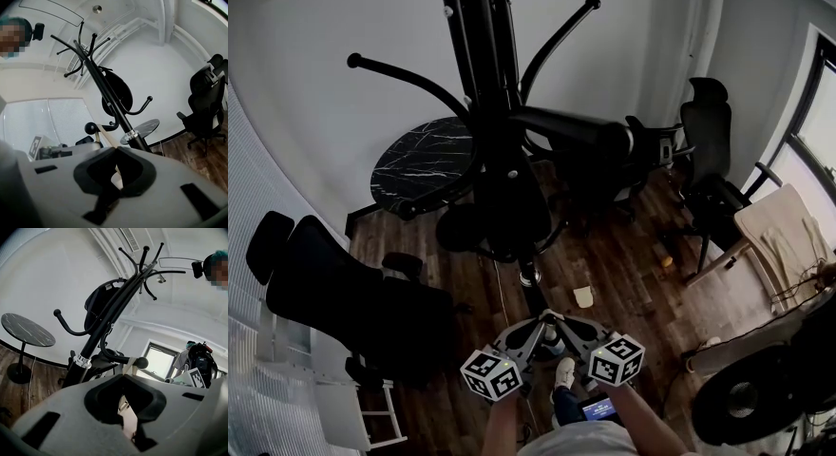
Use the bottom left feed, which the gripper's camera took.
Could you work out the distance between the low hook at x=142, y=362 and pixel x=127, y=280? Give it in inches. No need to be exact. 11
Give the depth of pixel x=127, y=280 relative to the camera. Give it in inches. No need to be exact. 8
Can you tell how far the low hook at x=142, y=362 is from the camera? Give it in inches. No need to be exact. 4
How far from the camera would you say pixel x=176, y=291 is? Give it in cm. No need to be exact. 119
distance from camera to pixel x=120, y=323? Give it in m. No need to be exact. 2.23
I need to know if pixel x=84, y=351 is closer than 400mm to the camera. Yes.
